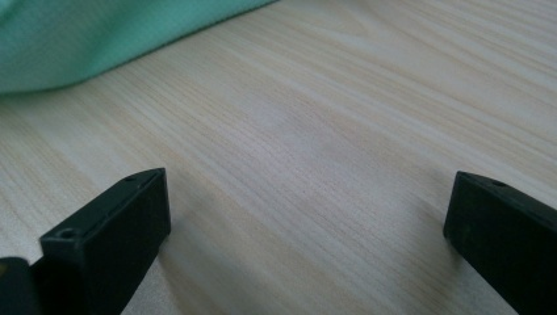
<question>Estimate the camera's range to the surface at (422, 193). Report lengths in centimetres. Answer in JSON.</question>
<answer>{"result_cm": 10}</answer>
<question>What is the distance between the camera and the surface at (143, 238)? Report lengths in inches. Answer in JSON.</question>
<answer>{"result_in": 3}</answer>
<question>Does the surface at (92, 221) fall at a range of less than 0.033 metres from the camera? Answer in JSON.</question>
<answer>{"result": false}</answer>
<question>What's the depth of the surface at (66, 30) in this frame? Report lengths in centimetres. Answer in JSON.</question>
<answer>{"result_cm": 11}</answer>
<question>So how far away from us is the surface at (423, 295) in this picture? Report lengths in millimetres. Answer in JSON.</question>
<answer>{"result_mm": 88}</answer>
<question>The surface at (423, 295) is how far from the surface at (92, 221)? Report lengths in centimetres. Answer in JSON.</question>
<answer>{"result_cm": 9}</answer>
